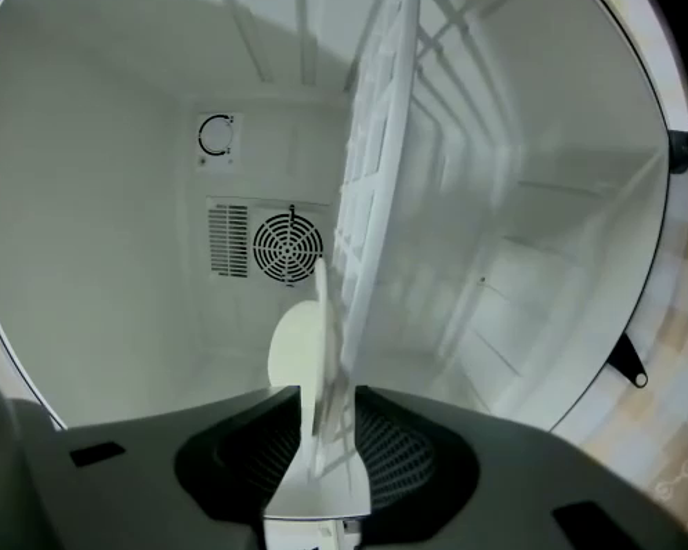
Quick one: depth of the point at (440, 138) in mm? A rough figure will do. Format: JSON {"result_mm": 202}
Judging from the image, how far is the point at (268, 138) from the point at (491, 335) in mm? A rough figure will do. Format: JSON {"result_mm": 334}
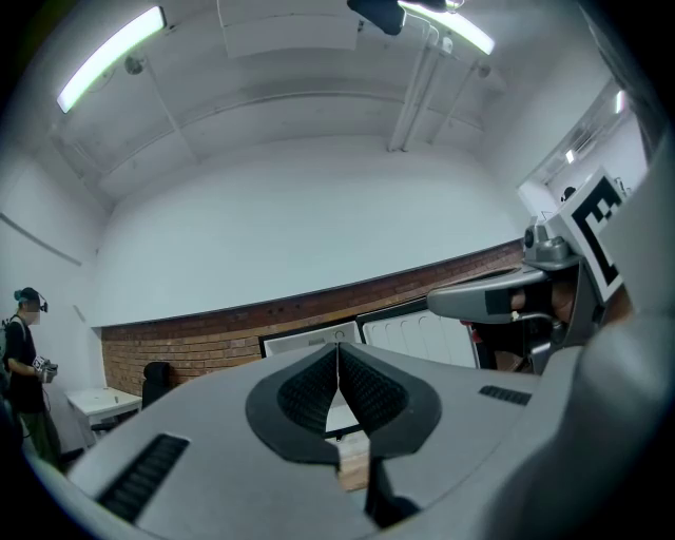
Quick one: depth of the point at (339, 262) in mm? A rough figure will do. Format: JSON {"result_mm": 1004}
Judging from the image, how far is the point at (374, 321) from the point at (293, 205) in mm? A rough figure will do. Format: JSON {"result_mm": 998}
